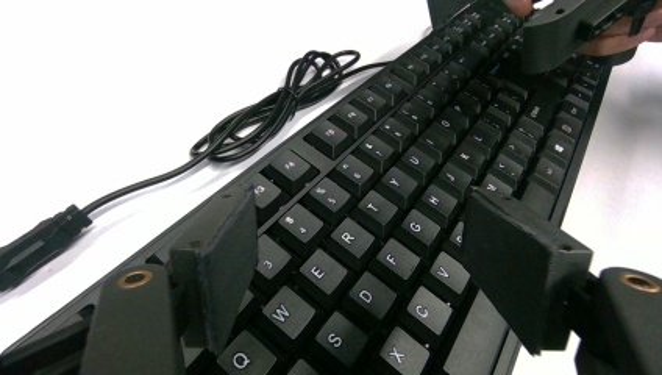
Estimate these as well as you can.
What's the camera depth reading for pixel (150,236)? Depth: 14.3 centimeters.
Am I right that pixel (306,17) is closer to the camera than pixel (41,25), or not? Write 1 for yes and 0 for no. 0
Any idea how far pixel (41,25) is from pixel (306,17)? They're about 17.9 centimeters apart.
